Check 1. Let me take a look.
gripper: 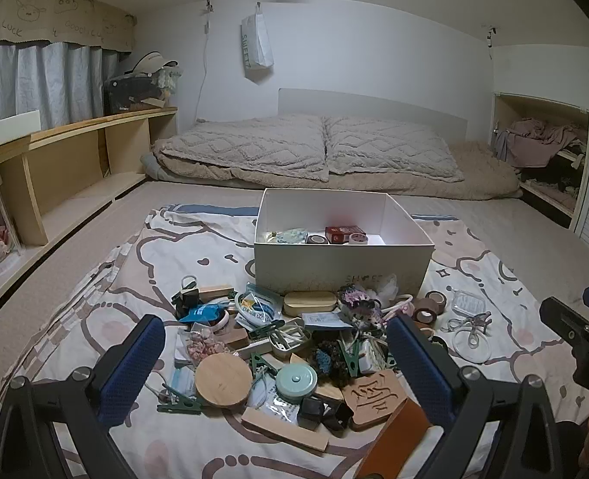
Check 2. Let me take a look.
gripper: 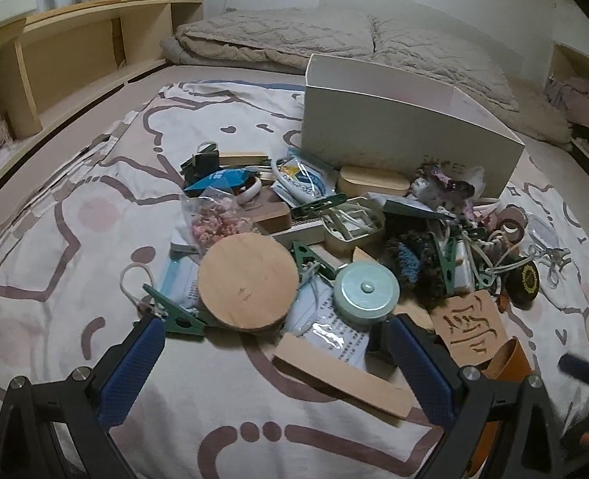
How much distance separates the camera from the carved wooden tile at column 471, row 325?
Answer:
16.9 cm.
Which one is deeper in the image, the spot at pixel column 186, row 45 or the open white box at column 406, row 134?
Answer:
The spot at pixel column 186, row 45.
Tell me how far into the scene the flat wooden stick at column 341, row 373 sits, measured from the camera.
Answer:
14.7 cm.
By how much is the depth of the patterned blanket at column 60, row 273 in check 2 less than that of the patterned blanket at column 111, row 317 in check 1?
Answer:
16.9 cm.
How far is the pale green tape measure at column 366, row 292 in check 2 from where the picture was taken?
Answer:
18.0 cm.
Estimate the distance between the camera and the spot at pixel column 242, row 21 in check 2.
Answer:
70.9 cm.
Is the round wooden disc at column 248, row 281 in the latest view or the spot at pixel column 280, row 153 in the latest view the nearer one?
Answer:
The round wooden disc at column 248, row 281 in the latest view.
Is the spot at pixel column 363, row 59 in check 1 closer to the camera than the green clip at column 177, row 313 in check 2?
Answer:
No.
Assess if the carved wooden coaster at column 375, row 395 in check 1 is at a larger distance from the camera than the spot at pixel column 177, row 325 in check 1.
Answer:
No.
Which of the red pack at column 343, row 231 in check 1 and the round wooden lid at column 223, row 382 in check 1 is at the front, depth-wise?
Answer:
The round wooden lid.
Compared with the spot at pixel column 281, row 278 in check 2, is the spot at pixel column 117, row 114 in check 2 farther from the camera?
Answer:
Yes.
